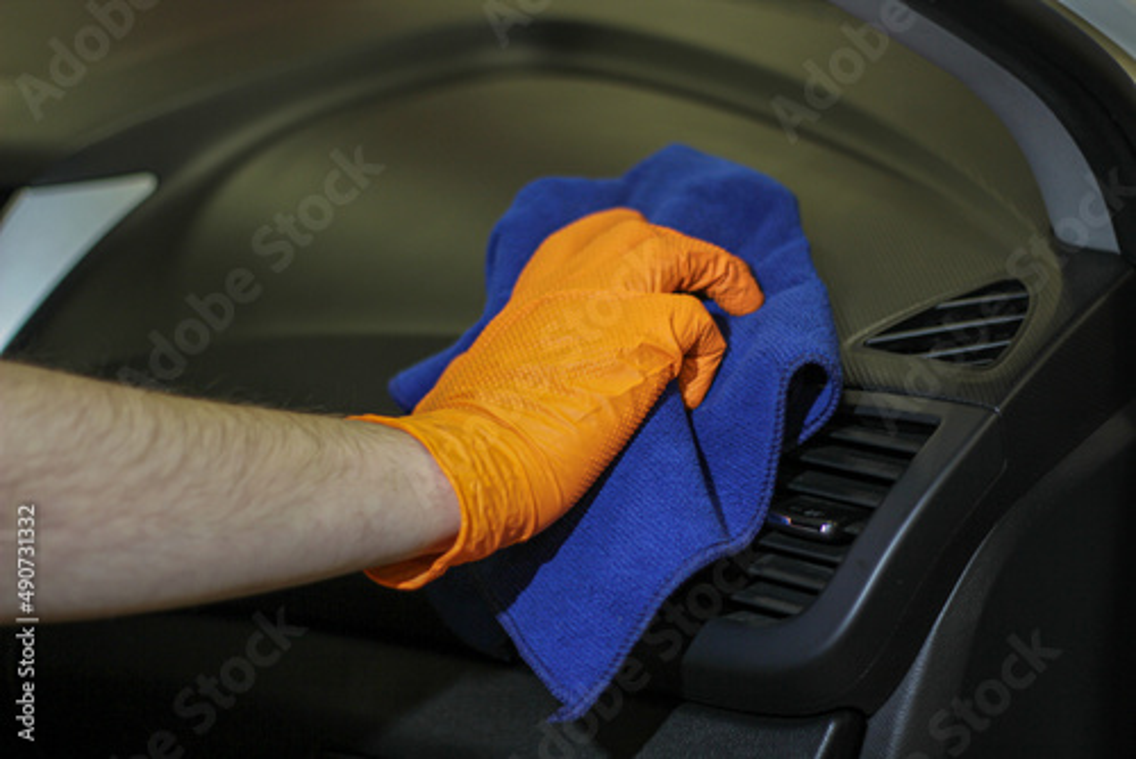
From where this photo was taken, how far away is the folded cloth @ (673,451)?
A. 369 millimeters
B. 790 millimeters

B

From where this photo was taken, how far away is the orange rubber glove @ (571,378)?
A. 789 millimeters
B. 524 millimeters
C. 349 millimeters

A

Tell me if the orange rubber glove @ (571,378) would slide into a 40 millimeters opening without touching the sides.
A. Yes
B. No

B

